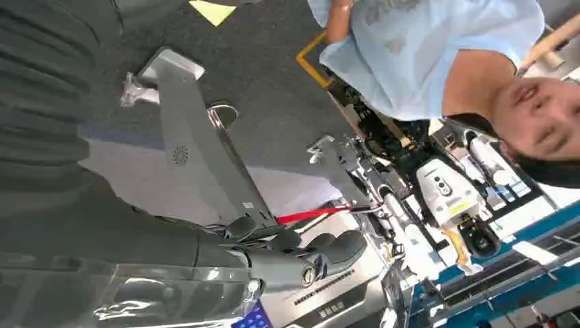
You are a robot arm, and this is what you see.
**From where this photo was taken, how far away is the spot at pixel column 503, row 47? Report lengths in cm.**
Depth: 61.8 cm.

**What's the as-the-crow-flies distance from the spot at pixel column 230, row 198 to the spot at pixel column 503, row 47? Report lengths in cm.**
Approximately 93.4 cm.

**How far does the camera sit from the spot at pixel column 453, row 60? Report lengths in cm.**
Looks like 64.2 cm.

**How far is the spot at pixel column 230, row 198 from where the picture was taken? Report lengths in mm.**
I'd say 1136 mm.

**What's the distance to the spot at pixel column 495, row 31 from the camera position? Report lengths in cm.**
62.3 cm, roughly.

